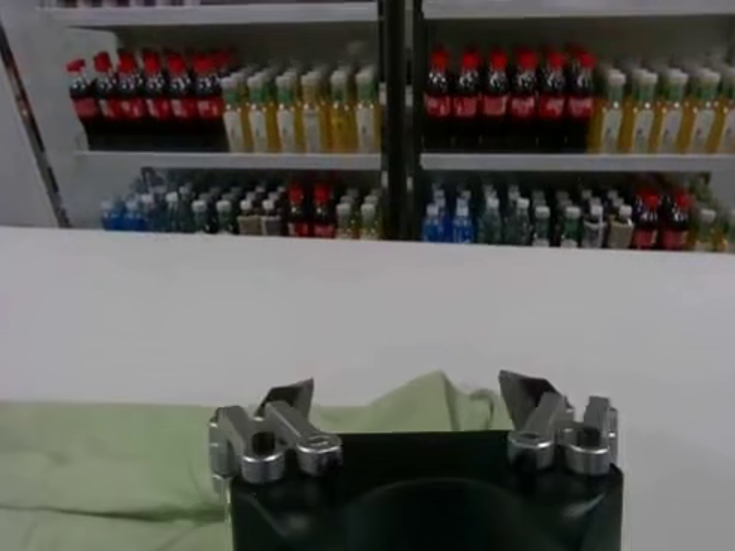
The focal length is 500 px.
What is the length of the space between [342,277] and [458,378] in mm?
211

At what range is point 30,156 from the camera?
2.25 meters

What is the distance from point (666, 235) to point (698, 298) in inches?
36.32

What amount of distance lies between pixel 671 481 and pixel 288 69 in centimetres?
139.4

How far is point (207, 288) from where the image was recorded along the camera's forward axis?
1.866 ft

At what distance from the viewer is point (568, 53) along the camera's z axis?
1.22 metres

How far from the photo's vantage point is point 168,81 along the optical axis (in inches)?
53.83

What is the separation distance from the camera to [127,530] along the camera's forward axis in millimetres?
308

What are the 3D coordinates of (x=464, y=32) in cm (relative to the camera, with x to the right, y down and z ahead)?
(28.4, -70.8, 143.1)

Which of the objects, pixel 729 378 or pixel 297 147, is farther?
pixel 297 147

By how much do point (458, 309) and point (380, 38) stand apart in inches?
33.37

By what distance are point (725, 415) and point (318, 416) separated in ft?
1.02

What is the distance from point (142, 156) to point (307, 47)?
0.59 meters

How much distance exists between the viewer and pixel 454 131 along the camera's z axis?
1.30m

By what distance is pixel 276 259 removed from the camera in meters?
0.62

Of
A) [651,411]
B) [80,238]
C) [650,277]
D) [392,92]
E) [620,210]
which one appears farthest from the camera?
[620,210]

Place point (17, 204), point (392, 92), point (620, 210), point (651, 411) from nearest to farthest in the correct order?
point (651, 411)
point (392, 92)
point (620, 210)
point (17, 204)

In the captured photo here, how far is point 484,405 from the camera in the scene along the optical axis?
377 mm

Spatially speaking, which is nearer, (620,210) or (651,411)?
(651,411)

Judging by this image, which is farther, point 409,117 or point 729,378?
point 409,117

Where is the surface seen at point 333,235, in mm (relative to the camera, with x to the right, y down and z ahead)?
(-98, -115, 1457)

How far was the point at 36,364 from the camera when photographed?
460 mm

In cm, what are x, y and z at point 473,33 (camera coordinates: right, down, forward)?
(31.0, -70.3, 142.9)
